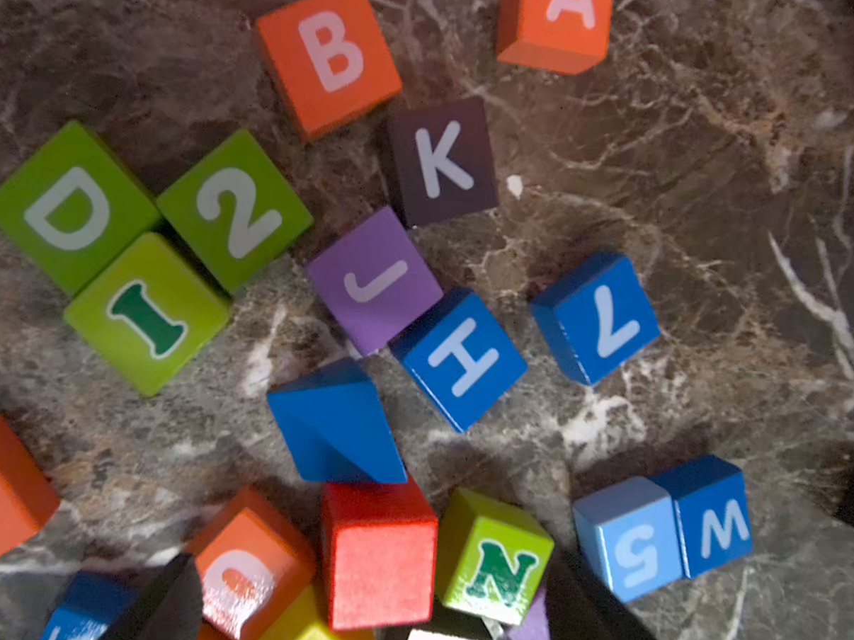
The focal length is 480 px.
> Sorting detections by x descending, would the blue block at [593, 315] come after or before an object sitting exactly at the image centre?
Before
> If the blue block at [593, 315] is the target, is a rightward correction in the camera view the wrong move?
No
